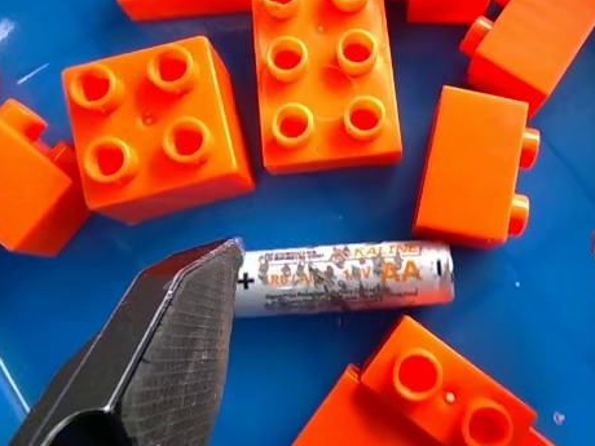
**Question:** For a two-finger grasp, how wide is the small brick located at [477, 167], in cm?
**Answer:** About 1.9 cm

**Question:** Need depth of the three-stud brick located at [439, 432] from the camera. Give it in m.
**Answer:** About 0.095 m

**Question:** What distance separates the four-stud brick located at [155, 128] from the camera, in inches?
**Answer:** About 4.2 in

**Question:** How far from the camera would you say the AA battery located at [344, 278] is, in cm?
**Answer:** About 10.8 cm

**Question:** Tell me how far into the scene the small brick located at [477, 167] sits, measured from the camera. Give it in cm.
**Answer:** About 10.9 cm

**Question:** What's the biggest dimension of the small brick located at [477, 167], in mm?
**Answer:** About 33 mm

